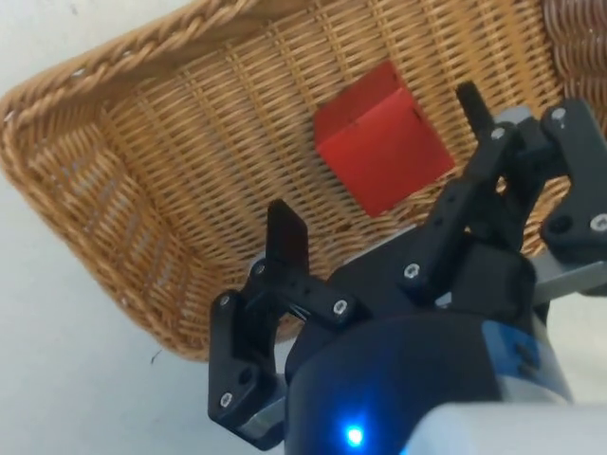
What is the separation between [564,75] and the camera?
30.6 cm

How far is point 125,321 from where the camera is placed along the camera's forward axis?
0.414m

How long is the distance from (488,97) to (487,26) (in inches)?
1.47

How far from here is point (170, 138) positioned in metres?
0.324

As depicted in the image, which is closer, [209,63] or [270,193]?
[209,63]

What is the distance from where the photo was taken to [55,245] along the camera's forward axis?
1.243ft

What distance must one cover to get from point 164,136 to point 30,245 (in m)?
0.131

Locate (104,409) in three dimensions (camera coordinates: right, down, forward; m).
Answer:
(-0.159, 0.136, 0.461)

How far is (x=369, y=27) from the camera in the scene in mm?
295

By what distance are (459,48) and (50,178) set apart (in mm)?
219

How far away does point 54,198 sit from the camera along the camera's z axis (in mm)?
293

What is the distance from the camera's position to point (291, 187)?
0.342 meters

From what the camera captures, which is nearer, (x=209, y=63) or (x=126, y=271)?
(x=209, y=63)

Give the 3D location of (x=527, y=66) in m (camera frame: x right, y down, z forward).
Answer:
(0.118, -0.090, 0.308)

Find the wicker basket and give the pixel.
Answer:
[114,180]

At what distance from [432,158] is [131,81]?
6.07 inches

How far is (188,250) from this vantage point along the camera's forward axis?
0.364m

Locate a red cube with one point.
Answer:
(383,138)
